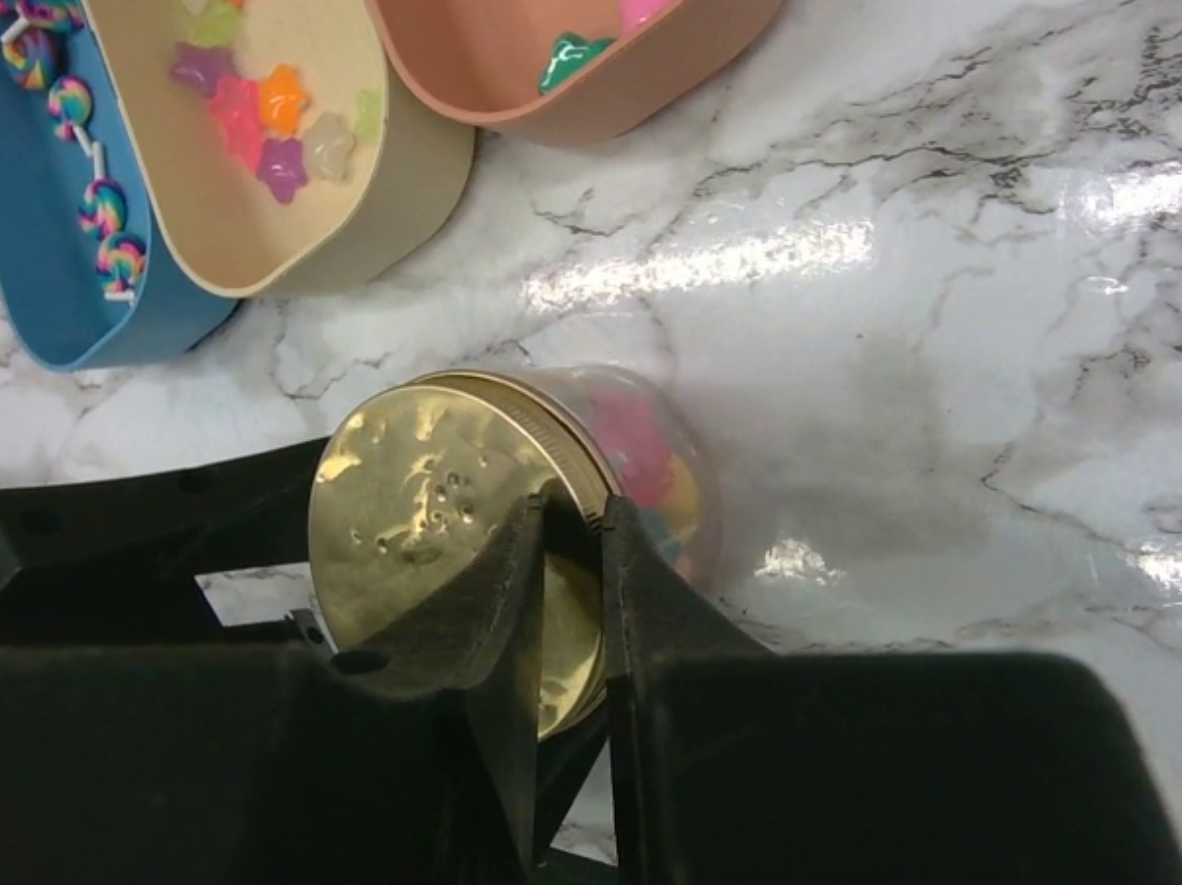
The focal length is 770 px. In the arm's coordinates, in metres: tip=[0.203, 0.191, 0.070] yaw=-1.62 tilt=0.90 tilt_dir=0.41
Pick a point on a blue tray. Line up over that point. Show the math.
Blue tray: pixel (36, 173)
Spot straight below the gripper: (653, 490)
Offset right in the picture ≈ -0.284 m
Offset up in the picture ≈ 0.107 m
Picture right, in the arm's axes = (cos(yaw), sin(yaw)) = (cos(-1.62), sin(-1.62)) = (-0.049, -0.999)
Picture up, in the arm's axes = (-sin(yaw), cos(yaw)) = (0.999, -0.049)
Move = offset right · picture right + offset up · picture up = -0.284 · (-0.049, -0.999) + 0.107 · (0.999, -0.049) = (0.121, 0.278) m
Target = tip + move = (0.203, 0.191) + (0.121, 0.278) = (0.324, 0.469) m
Distance to move = √(0.121² + 0.278²) = 0.303 m
Already lined up (within 0.02 m)? 0.303 ≥ 0.02, so no
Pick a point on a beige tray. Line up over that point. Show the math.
Beige tray: pixel (244, 246)
Spot straight below the gripper: (653, 490)
Offset right in the picture ≈ -0.154 m
Offset up in the picture ≈ 0.068 m
Picture right, in the arm's axes = (cos(yaw), sin(yaw)) = (cos(-1.62), sin(-1.62)) = (-0.049, -0.999)
Picture up, in the arm's axes = (-sin(yaw), cos(yaw)) = (0.999, -0.049)
Move = offset right · picture right + offset up · picture up = -0.154 · (-0.049, -0.999) + 0.068 · (0.999, -0.049) = (0.075, 0.151) m
Target = tip + move = (0.203, 0.191) + (0.075, 0.151) = (0.278, 0.342) m
Distance to move = √(0.075² + 0.151²) = 0.169 m
Already lined up (within 0.02 m)? 0.169 ≥ 0.02, so no
